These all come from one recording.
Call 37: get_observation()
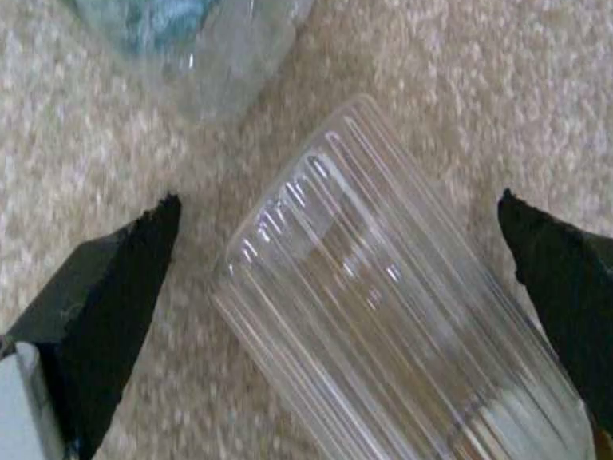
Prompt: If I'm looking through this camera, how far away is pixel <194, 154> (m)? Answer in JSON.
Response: {"value_m": 0.142}

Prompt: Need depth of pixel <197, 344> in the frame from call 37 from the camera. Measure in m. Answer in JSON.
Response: {"value_m": 0.140}

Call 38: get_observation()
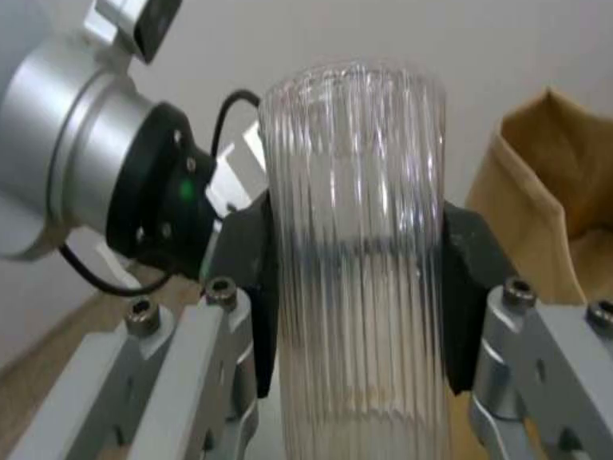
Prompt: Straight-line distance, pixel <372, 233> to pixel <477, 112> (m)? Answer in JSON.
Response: {"value_m": 0.510}

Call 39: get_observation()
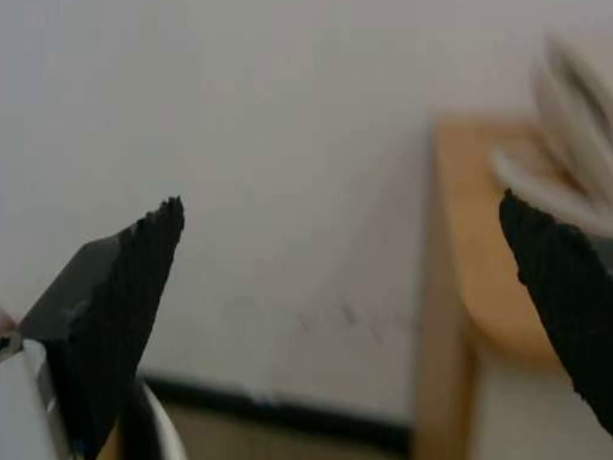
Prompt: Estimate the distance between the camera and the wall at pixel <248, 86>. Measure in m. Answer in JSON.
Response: {"value_m": 0.567}

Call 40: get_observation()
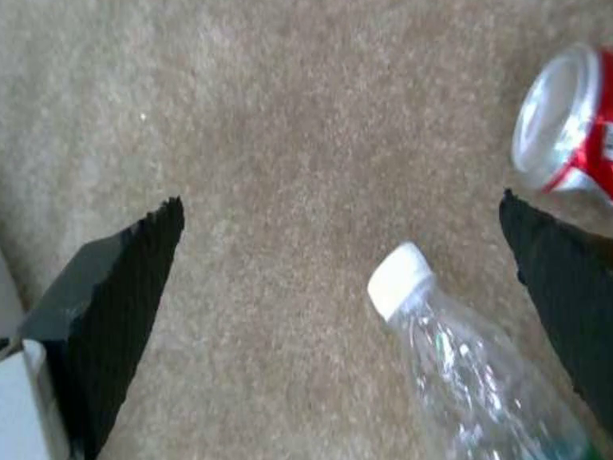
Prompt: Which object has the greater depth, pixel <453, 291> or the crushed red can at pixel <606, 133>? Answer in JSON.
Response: {"value": "pixel <453, 291>"}

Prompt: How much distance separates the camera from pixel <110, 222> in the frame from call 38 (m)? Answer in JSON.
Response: {"value_m": 0.209}

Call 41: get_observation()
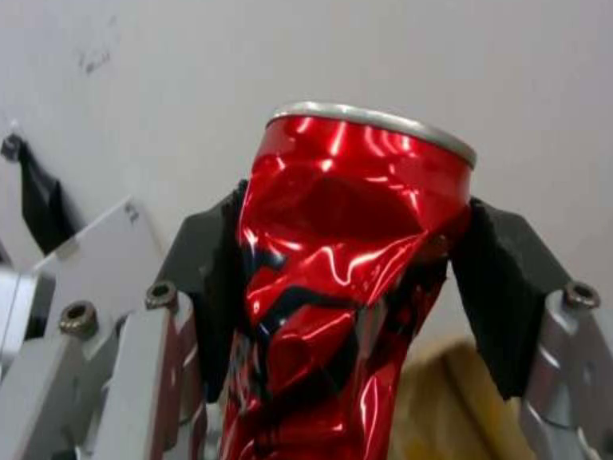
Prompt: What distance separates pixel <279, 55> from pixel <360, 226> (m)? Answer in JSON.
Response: {"value_m": 0.571}

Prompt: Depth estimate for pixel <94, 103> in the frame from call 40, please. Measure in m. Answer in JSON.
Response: {"value_m": 0.340}

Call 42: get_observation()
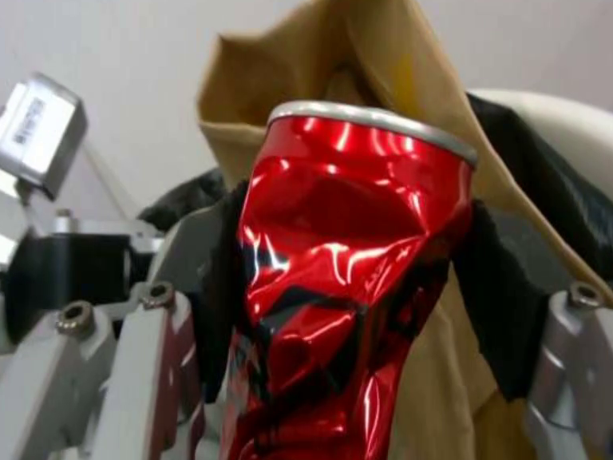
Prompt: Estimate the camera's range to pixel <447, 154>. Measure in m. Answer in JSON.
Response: {"value_m": 0.104}

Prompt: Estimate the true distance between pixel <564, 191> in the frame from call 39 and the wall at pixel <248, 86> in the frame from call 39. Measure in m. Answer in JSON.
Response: {"value_m": 0.414}

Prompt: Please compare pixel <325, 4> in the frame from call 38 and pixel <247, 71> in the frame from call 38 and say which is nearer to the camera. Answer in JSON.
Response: {"value": "pixel <325, 4> in the frame from call 38"}

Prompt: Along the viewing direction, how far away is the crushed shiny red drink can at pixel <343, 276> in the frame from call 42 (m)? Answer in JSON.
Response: {"value_m": 0.097}

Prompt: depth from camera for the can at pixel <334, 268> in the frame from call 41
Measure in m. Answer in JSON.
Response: {"value_m": 0.095}

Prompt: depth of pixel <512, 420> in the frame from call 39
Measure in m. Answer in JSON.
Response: {"value_m": 0.233}

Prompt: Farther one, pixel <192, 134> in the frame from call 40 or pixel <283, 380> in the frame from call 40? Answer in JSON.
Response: {"value": "pixel <192, 134> in the frame from call 40"}

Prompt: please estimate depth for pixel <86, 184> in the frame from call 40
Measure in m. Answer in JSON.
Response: {"value_m": 0.334}

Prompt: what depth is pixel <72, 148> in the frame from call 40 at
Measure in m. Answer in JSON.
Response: {"value_m": 0.344}

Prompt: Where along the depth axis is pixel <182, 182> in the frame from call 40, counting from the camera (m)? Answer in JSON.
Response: {"value_m": 0.298}

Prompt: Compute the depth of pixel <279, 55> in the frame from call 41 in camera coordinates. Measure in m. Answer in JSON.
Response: {"value_m": 0.624}

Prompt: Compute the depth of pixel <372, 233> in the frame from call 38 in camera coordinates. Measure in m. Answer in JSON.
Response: {"value_m": 0.102}

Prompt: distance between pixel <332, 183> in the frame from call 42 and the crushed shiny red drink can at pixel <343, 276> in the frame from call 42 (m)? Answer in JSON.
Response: {"value_m": 0.018}

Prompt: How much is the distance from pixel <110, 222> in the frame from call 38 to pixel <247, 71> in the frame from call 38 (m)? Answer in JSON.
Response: {"value_m": 0.561}

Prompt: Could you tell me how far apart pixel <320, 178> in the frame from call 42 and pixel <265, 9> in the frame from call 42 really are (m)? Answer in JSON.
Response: {"value_m": 0.514}

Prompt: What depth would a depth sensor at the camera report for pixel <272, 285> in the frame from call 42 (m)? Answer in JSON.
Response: {"value_m": 0.099}

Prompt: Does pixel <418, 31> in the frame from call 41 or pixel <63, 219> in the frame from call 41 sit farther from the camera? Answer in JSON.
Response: {"value": "pixel <63, 219> in the frame from call 41"}

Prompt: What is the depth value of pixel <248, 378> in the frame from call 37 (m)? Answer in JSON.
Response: {"value_m": 0.141}

